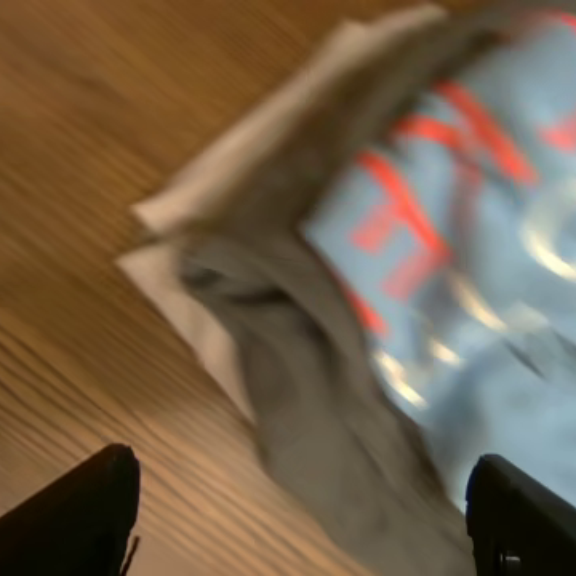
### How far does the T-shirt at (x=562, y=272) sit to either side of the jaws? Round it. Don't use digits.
right by ten centimetres

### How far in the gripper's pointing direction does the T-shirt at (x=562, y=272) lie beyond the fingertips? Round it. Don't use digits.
eleven centimetres

